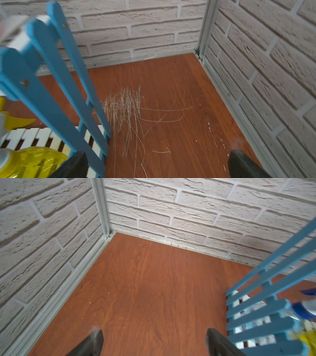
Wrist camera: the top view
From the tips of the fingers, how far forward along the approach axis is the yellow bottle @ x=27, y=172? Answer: About 6.7 centimeters.
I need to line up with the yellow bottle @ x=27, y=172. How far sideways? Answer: Left: 18.6 centimeters.
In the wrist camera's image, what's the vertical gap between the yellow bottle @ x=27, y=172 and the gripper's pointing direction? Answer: Down: 12.1 centimeters.
